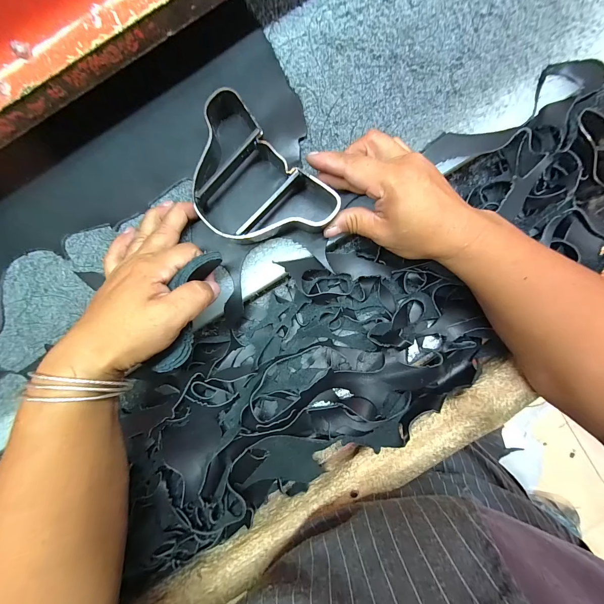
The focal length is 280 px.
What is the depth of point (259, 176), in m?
0.24
